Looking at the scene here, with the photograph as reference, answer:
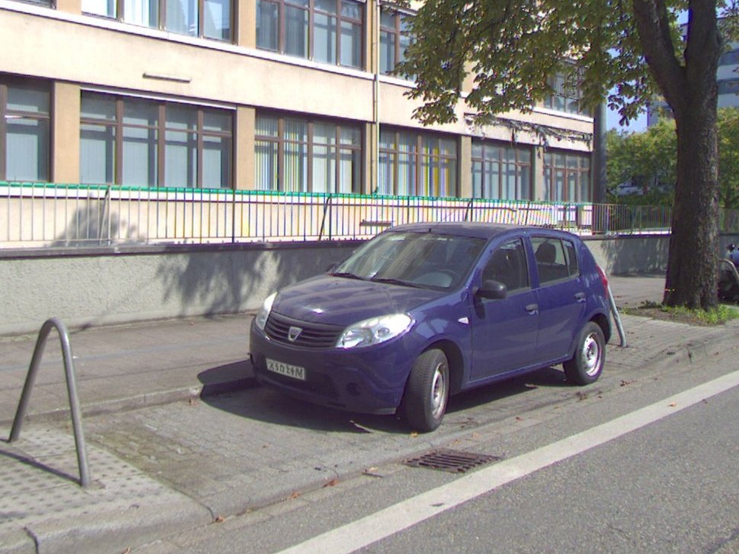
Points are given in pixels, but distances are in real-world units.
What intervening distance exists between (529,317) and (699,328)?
486 cm

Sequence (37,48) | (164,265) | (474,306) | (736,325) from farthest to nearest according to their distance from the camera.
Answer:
(37,48) → (736,325) → (164,265) → (474,306)

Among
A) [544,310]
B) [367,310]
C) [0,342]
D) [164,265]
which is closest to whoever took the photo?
[367,310]

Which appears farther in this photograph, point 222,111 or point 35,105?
point 222,111

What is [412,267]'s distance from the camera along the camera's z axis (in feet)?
21.9

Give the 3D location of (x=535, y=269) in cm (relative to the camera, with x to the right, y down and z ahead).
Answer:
(164, -9, 800)

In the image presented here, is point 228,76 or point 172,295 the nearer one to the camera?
point 172,295

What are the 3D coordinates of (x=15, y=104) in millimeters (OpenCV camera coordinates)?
(-8504, -3981, 17069)

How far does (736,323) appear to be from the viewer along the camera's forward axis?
11.1m

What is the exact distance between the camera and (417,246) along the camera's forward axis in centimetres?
688

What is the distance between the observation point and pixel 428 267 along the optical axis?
7.81 m

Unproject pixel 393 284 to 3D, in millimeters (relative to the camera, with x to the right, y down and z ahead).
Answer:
(174, 53, 6279)

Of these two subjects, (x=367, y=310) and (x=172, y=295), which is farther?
(x=172, y=295)

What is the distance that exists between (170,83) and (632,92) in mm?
11554

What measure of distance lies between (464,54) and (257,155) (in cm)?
1068

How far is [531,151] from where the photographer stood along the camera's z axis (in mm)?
35373

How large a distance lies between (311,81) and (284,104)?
4.80 feet

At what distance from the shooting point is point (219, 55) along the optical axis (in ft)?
69.0

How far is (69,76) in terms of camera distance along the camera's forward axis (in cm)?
1755

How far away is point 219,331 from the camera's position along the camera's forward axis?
8.91 meters

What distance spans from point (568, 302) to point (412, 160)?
22.0 meters

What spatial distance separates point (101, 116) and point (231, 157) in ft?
14.7

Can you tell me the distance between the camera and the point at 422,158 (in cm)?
2893
